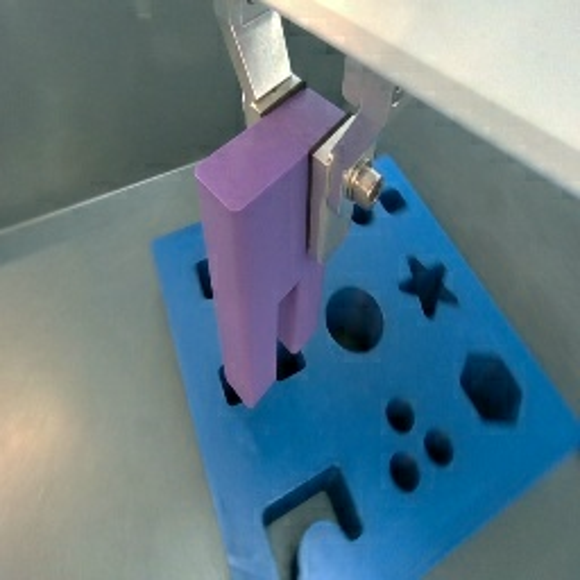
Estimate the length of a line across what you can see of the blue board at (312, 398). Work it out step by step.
Physical size ≈ 22.8 cm
Edges: (198, 439), (510, 329)
Size in the image = √((510 − 198)² + (439 − 329)²) = 331 px
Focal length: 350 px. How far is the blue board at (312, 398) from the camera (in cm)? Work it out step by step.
Distance = focal length × physical size / size in the image = 350 × 22.8 / 331 = 24.1 cm
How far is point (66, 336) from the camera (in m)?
0.29
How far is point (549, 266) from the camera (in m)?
0.29
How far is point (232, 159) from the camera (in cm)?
11.6
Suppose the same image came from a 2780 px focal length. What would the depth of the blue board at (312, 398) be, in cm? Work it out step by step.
Distance = focal length × physical size / size in the image = 2780 × 22.8 / 331 = 191.5 cm
